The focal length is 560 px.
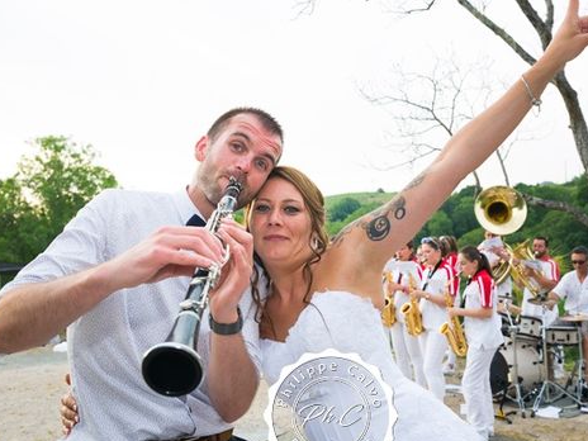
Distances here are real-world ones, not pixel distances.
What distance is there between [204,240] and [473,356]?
23.8ft

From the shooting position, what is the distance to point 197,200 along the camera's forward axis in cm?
249

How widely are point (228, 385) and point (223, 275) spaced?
47 centimetres

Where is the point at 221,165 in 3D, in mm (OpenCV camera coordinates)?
(-307, -234, 2398)

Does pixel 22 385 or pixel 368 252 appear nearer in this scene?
pixel 368 252

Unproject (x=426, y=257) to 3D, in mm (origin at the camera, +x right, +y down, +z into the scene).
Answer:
(2589, 730, 10853)

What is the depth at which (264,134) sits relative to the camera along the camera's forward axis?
96.4 inches

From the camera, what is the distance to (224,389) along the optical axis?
2.11 m

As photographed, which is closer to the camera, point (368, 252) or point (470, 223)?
point (368, 252)

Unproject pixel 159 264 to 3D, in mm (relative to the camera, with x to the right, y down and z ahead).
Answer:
(-368, 119, 1572)

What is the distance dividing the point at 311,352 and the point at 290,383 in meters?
0.15

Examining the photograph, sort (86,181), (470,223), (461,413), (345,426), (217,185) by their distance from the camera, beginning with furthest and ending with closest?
(86,181), (470,223), (461,413), (217,185), (345,426)

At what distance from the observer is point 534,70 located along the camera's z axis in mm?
2221

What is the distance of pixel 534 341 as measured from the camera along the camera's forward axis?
32.4 ft

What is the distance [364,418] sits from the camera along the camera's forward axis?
79.9 inches

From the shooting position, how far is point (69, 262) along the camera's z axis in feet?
6.42

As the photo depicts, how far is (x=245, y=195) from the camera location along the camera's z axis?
7.81 ft

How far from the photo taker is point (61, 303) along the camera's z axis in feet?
5.43

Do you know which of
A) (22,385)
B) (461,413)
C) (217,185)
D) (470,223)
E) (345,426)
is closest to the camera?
(345,426)

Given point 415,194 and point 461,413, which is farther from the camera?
point 461,413

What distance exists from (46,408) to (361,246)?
34.9 feet

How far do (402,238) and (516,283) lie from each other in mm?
9910

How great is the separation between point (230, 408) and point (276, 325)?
14.7 inches
